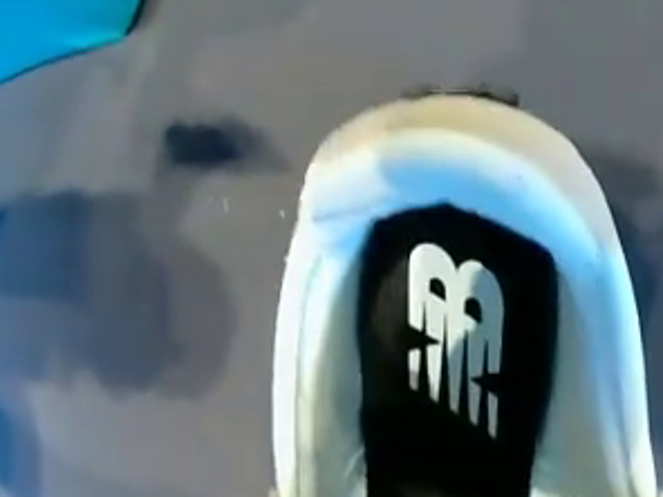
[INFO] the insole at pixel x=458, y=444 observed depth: 5.2 in
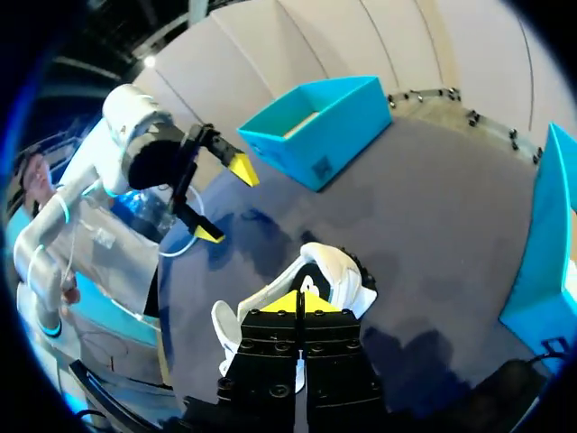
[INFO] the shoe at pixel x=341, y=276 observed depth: 7.0 in
